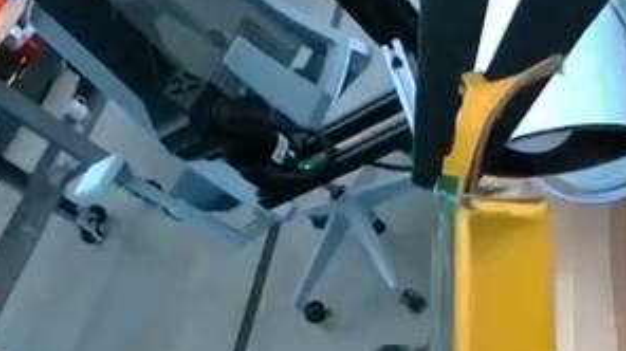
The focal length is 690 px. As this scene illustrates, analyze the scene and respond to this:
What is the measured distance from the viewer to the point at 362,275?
195.9 centimetres

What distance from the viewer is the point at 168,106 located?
0.73 m

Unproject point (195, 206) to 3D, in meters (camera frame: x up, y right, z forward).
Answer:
(-0.079, -0.280, 1.726)

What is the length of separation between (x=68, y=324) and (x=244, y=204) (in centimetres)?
206.0

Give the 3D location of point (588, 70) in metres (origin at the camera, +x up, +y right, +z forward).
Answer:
(0.060, 0.158, 0.384)

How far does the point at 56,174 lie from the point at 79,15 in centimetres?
320.3

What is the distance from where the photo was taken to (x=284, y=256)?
2325 mm

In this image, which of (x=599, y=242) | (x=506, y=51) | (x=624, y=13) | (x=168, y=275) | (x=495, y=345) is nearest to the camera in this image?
(x=495, y=345)

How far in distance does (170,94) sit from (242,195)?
0.88 meters

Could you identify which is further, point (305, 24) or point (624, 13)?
point (305, 24)

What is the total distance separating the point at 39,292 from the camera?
3928 millimetres

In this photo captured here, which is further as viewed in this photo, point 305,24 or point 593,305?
point 305,24

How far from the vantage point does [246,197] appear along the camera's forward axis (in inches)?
62.82

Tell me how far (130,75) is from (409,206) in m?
1.38

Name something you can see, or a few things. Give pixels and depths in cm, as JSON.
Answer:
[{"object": "box", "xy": [495, 324], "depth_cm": 7.6}]

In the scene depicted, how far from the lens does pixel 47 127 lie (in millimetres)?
3209

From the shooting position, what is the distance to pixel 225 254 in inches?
104.04

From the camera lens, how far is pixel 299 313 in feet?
6.80
